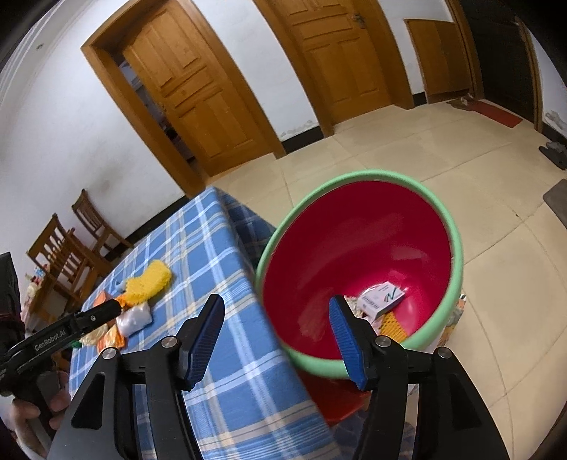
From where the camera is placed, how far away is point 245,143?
6.210 ft

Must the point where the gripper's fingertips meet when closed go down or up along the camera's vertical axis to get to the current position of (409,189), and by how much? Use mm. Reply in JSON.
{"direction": "up", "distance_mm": 99}

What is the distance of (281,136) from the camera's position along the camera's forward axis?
1.651m

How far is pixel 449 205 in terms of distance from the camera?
0.754 metres

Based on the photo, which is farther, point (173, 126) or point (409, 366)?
point (173, 126)

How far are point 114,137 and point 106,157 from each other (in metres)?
0.233

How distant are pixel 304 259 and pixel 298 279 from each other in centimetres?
3.4

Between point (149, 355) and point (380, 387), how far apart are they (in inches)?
3.17

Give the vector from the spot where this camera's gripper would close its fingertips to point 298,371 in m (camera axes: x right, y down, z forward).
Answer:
(0.015, 0.073, 0.034)

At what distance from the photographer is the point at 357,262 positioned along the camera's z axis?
391mm

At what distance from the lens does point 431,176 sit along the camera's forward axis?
906 mm

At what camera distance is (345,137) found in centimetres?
153.9

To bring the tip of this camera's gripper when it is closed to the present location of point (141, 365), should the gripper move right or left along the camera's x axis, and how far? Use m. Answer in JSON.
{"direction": "left", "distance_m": 0.054}

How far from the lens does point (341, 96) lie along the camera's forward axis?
63.50 inches

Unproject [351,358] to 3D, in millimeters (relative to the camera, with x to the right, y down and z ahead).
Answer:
(29, 47, 76)

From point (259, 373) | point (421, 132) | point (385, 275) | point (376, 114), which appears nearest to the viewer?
point (259, 373)

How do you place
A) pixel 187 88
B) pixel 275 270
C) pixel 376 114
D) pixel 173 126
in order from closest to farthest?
pixel 275 270 → pixel 187 88 → pixel 376 114 → pixel 173 126

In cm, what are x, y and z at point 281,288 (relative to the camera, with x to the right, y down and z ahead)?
(0.5, 6.7, 31.2)

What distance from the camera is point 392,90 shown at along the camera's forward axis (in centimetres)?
151.1

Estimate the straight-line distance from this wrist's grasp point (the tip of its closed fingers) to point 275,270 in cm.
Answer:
17.3

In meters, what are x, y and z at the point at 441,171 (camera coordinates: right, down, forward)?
(0.874, -0.382, 0.894)

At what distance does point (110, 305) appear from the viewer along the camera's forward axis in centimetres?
16.2

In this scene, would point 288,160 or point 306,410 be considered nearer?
point 306,410

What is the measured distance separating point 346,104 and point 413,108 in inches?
26.26

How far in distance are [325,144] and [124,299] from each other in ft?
5.582

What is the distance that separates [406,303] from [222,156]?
2091 millimetres
